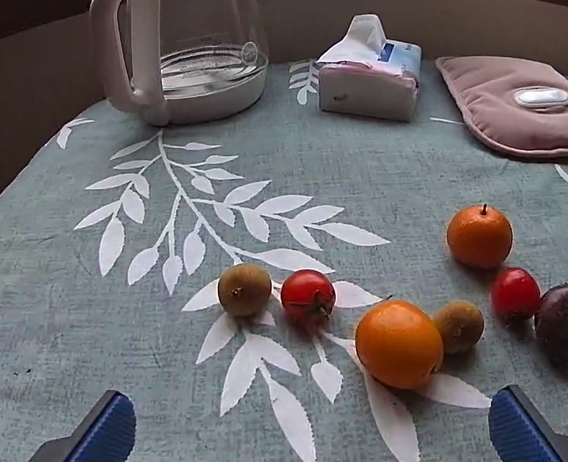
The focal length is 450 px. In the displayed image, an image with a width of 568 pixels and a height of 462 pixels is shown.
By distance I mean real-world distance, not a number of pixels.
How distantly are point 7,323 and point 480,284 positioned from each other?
0.905 ft

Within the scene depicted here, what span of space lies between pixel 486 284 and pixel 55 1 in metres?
0.656

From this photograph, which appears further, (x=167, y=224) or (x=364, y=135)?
(x=364, y=135)

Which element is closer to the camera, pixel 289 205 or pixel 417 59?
pixel 289 205

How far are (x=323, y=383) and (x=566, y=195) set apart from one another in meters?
0.249

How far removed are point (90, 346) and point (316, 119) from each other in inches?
11.24

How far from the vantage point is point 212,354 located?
0.208 meters

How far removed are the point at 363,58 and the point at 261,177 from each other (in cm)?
17.6

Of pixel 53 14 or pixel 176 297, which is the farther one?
pixel 53 14

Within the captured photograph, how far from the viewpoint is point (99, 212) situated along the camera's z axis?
0.973ft

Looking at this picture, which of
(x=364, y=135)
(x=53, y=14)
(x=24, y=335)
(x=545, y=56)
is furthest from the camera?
(x=545, y=56)

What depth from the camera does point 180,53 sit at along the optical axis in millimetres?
414

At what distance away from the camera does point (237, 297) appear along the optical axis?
216mm

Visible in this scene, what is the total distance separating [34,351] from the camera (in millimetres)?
206

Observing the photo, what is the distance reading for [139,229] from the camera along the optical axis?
0.282 m

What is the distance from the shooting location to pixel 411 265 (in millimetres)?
251

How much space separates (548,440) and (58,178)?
36.7 cm

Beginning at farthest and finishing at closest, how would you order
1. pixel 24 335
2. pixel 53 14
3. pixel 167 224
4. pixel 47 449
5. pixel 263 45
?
1. pixel 53 14
2. pixel 263 45
3. pixel 167 224
4. pixel 24 335
5. pixel 47 449

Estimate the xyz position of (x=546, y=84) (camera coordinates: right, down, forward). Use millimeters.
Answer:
(268, -159, 386)

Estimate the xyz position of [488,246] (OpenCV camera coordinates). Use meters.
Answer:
(0.115, 0.007, 0.231)

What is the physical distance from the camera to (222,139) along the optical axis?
0.380 metres

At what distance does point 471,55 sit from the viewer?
593 millimetres

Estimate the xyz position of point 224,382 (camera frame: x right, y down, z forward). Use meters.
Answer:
(-0.028, 0.069, 0.195)
